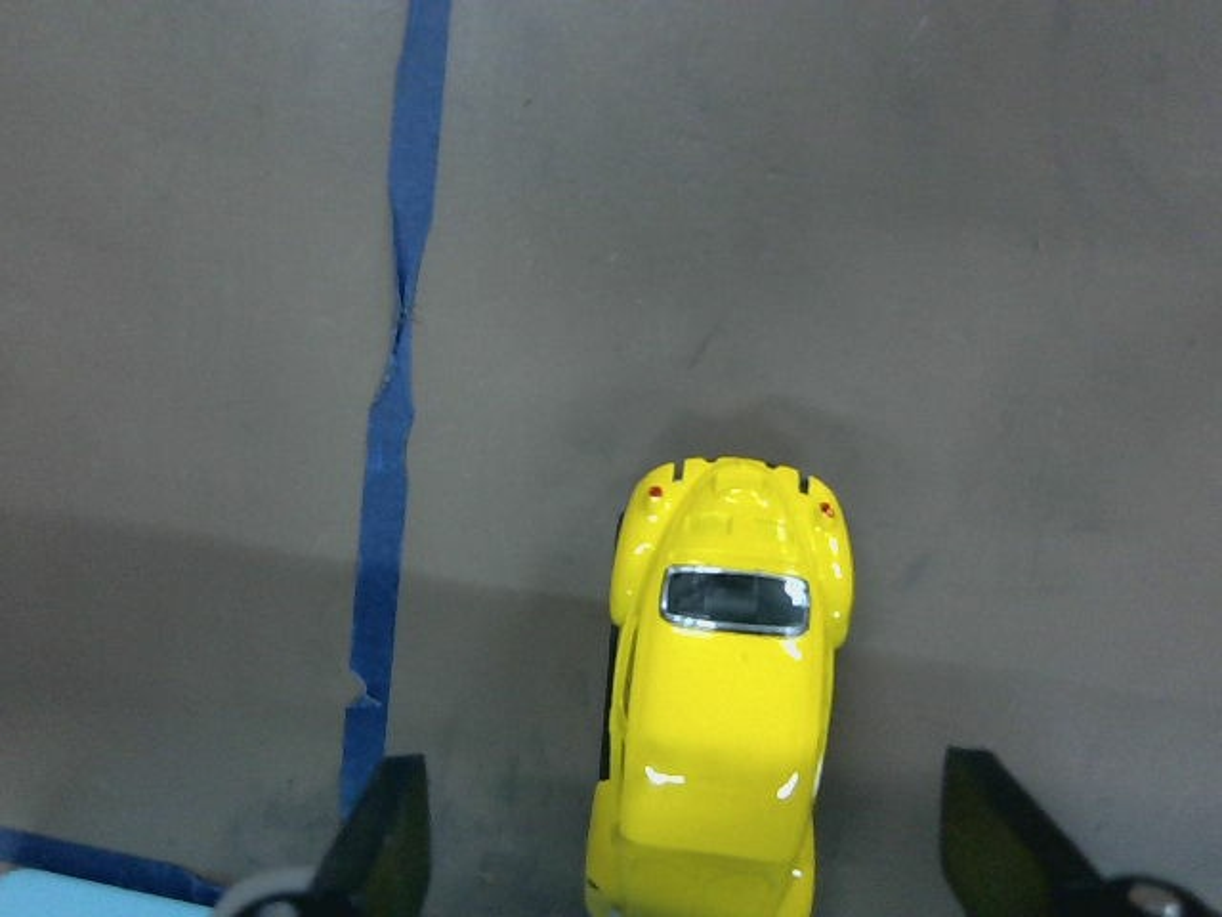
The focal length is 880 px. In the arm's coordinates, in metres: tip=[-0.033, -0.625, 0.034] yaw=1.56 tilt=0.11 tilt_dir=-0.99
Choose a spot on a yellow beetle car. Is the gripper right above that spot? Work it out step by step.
Yellow beetle car: pixel (732, 577)
Where the gripper would land: (682, 784)
Error right in the image ≈ 0.009 m
Error up in the image ≈ 0.036 m
Image right, in the arm's axes = (cos(yaw), sin(yaw)) = (cos(1.56), sin(1.56)) = (0.011, 1.000)
Image up, in the arm's axes = (-sin(yaw), cos(yaw)) = (-1.000, 0.011)
Move = error right * image right + error up * image up = 0.009 * (0.011, 1.000) + 0.036 * (-1.000, 0.011) = (-0.036, 0.009) m
New position = tip + move = (-0.033, -0.625) + (-0.036, 0.009) = (-0.069, -0.616) m
Length of the move = sqrt((-0.036)^2 + 0.009^2) = 0.037 m
Lined up (within 0.02 m)? 0.037 >= 0.02, so no
